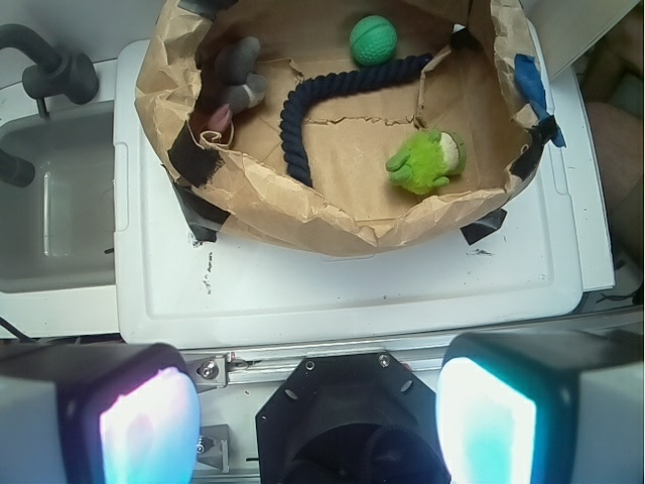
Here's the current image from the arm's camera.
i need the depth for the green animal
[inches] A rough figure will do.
10 inches
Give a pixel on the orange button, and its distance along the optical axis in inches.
no orange button visible
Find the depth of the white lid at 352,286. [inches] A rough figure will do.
11 inches
